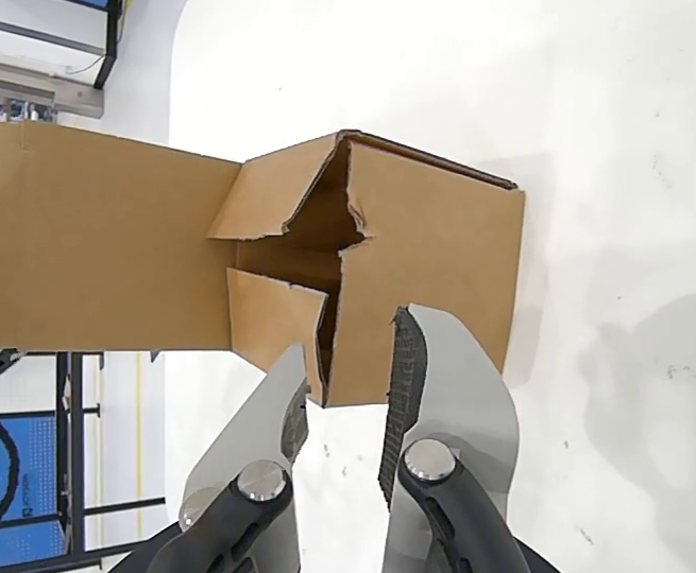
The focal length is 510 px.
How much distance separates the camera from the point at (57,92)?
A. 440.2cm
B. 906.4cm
A.
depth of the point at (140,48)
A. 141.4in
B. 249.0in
A.
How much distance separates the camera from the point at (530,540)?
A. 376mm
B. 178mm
B.
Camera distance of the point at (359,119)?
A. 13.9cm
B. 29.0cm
B.
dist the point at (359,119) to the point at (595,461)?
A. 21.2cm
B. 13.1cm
A.
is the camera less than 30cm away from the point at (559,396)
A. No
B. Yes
B.
